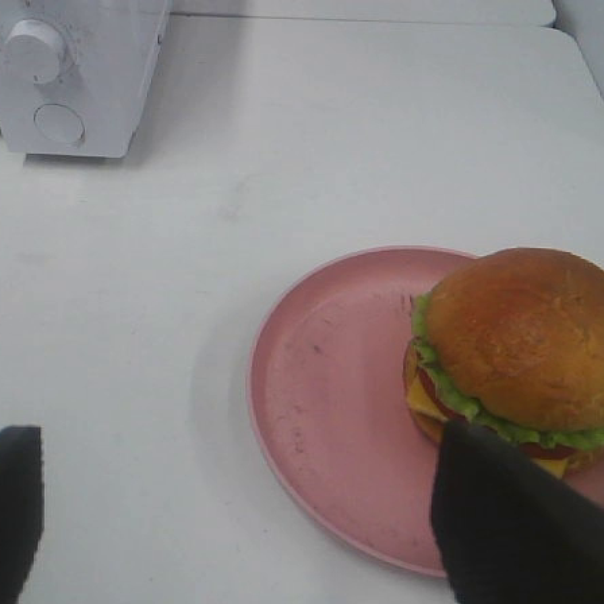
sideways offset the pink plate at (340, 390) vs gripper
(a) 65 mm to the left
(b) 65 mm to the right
b
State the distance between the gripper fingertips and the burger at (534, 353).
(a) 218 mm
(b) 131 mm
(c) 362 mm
a
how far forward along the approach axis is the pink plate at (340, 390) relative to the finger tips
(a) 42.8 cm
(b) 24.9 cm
b
